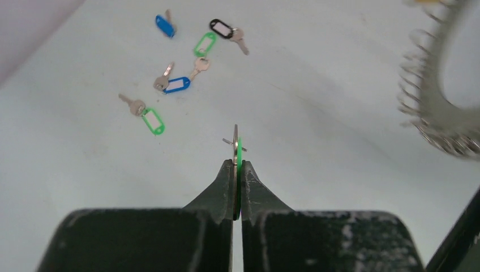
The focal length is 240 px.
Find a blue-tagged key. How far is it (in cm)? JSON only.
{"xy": [179, 84], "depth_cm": 39.8}
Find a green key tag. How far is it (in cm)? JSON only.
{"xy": [205, 43], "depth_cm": 41.1}
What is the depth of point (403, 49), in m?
0.384
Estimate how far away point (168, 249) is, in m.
0.031
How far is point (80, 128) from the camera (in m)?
0.401
